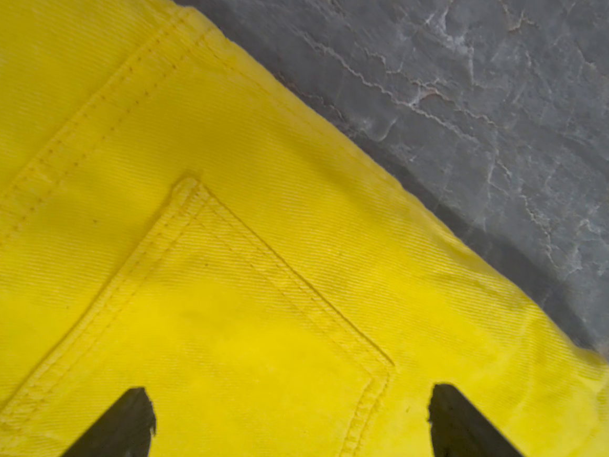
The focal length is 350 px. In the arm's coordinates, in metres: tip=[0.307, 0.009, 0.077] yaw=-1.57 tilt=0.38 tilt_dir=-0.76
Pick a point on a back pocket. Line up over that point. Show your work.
Back pocket: at (210, 335)
Going straight down, the gripper lands at: (247, 319)
Gap right in the picture ≈ -0.015 m
Gap up in the picture ≈ -0.006 m
Picture right, in the arm's axes = (cos(yaw), sin(yaw)) = (cos(-1.57), sin(-1.57)) = (0.001, -1.000)
Picture up, in the arm's axes = (-sin(yaw), cos(yaw)) = (1.000, 0.001)
Move = gap right · picture right + gap up · picture up = -0.015 · (0.001, -1.000) + (-0.006) · (1.000, 0.001) = (-0.006, 0.015) m
New position = tip + move = (0.307, 0.009) + (-0.006, 0.015) = (0.301, 0.024) m
Distance to move = √((-0.006)² + 0.015²) = 0.016 m
Lined up already (within 0.02 m)? 0.016 < 0.02, so yes
